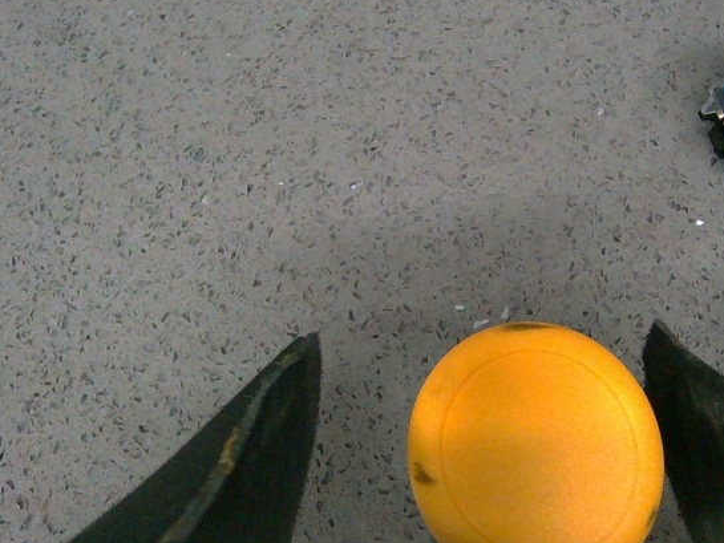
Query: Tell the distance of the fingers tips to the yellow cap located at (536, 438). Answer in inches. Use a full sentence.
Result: The distance separating the yellow cap located at (536, 438) from the fingertips is 1.2 in.
